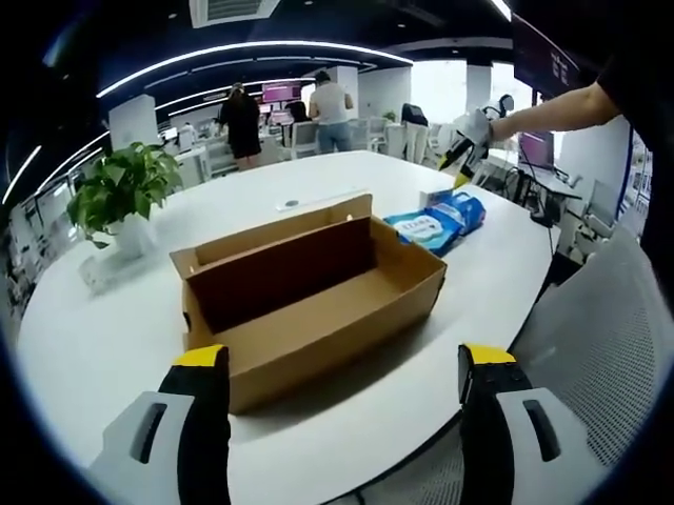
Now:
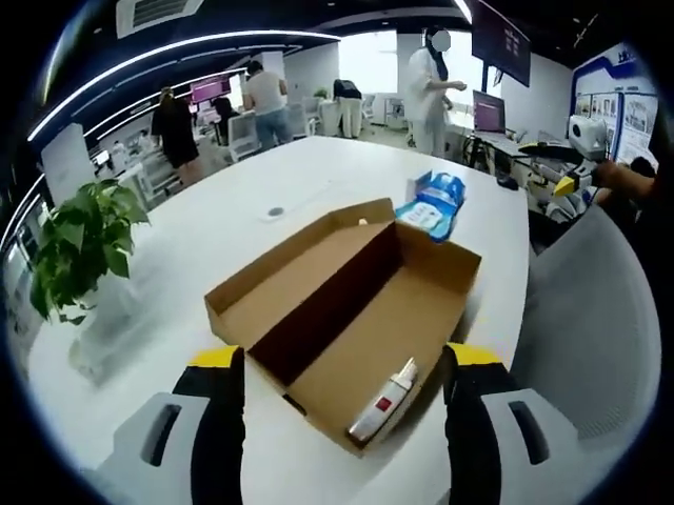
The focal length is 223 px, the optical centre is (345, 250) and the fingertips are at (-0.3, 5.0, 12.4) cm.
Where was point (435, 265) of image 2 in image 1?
[402, 270]
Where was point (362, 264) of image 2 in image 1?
[320, 246]
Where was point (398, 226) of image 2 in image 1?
[372, 223]
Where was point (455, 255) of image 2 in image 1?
[421, 258]
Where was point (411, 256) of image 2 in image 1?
[382, 256]
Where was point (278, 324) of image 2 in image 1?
[218, 267]
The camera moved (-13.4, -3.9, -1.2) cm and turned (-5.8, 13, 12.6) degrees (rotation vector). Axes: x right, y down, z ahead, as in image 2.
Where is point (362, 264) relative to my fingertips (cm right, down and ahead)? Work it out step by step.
In image 1: (320, 246)
Lens distortion: small
With the camera's turn undone = (320, 246) rotated by (5.8, -13, -12.6) degrees = (264, 234)
Shift in x = 264 - 362 = -98 px
Pixels from centre = 264 - 345 = -81 px
Depth = (focal length · move right - pixels from centre · move ahead) / shift = (223 · (-13.4) - (-81) · (-1.2)) / (-98) = (-2988.2 - 97.2) / (-98) = -3085.4 / (-98) = 31.5 cm
Right of the camera = (x - centre x) · depth / focal length = (362 - 345) · 31.5 / 223 = 2.4 cm
Down from the camera = (y - centre y) · depth / focal length = (264 - 250) · 31.5 / 223 = 2.0 cm
Offset = (right, down, depth) - fingertips = (2.4, 2.0, 31.5) - (-0.3, 5.0, 12.4) = (2.7, -3.0, 19.1) cm
Is that point where the fingertips would close? no
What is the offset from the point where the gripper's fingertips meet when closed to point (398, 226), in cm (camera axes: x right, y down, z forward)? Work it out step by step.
In image 1: (372, 223)
Lens distortion: small
With the camera's turn undone = (372, 223) rotated by (5.8, -13, -12.6) degrees = (312, 200)
Shift in x = 312 - 398 = -86 px
Pixels from centre = 312 - 345 = -33 px
Depth = (focal length · move right - pixels from centre · move ahead) / shift = (223 · (-13.4) - (-33) · (-1.2)) / (-86) = (-2988.2 - 39.6) / (-86) = -3027.8 / (-86) = 35.2 cm
Right of the camera ≈ 8.6 cm
Down from the camera ≈ -3.9 cm
Offset = (right, down, depth) - fingertips = (8.6, -3.9, 35.2) - (-0.3, 5.0, 12.4) = (8.9, -8.9, 22.8) cm
Is that point where the fingertips would close? no
